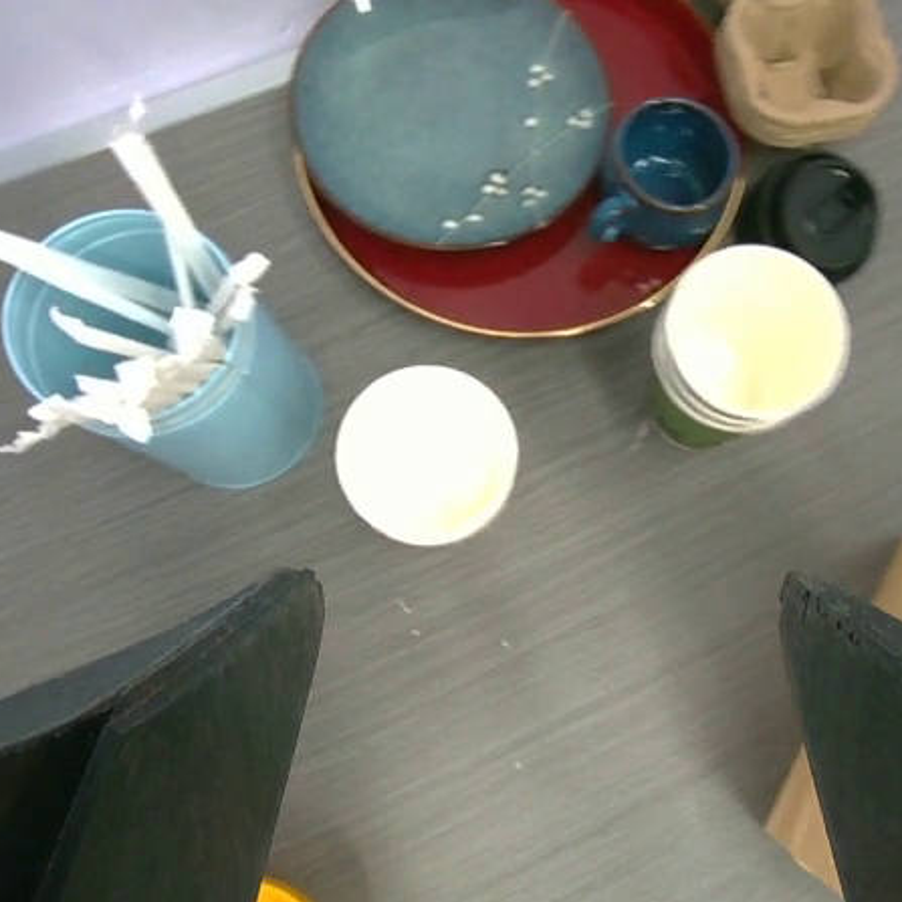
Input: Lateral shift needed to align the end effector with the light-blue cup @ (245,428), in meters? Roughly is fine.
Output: Left by 0.16 m.
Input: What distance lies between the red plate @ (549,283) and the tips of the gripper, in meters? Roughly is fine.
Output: ~0.41 m.
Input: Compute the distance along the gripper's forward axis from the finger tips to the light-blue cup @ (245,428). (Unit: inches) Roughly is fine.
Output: ~8 in.
